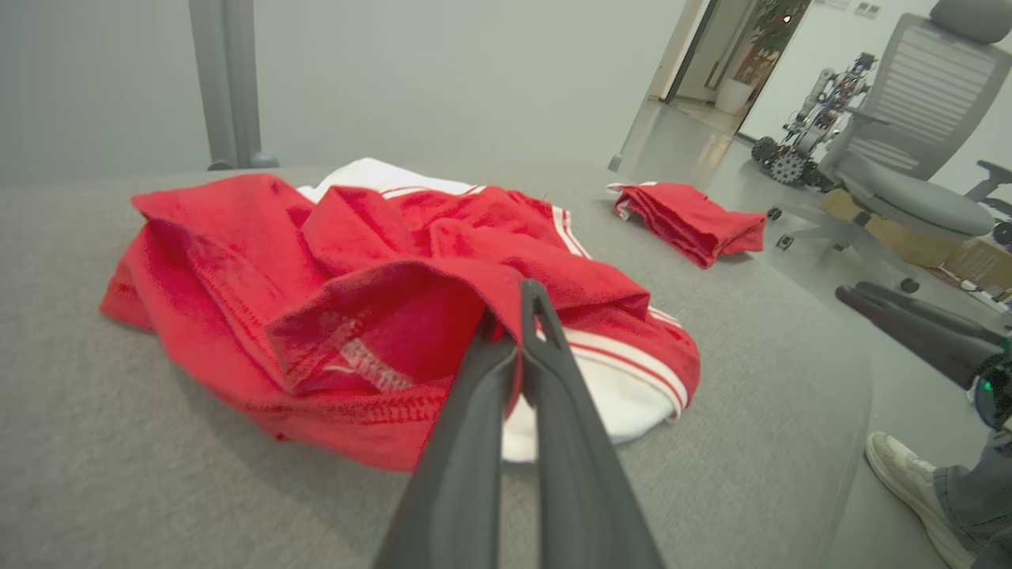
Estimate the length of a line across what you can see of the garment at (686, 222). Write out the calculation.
True span: about 16.3 cm
Edge pixels: (618, 196), (757, 250)
Span in the image = sqrt((757 - 618)^2 + (250 - 196)^2) = 149 px
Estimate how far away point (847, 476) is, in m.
0.242
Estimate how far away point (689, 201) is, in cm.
41.8
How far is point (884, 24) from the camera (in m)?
2.363
